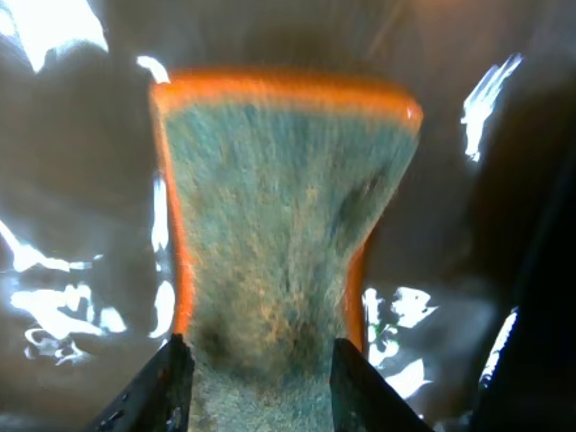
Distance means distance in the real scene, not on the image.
Distance between point (391,342) and point (538,359) please about 3.8cm
Distance of point (391,342) from the lens? about 13.0cm
Of point (538,359) and point (340,86), which has the smaller depth? point (340,86)
I want to know how far point (365,223) is from the camera. about 10.1cm
Say how far point (397,13) is from point (340,86). about 2.5cm
Tell me how far into the scene point (414,37) sits, measured from the camera. about 10.1cm
Estimate the camera's range to point (397,13). about 9.9cm
Give me the range from the camera to point (51,306). about 11.7cm
